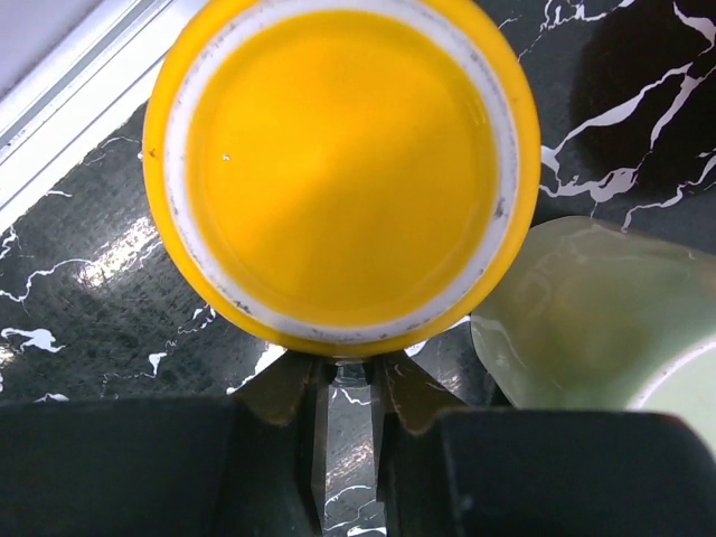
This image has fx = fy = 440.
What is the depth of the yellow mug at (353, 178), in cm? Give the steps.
Physical size ≈ 8.1 cm
Opposite edges: (145, 178), (538, 178)
Apparent size = 538 − 145 = 393 px
Distance from the camera = focal length × physical size ÷ apparent size = 440 × 8.1 ÷ 393 = 9.1 cm
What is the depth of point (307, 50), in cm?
8.4
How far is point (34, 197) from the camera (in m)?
0.165
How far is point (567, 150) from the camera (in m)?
0.177
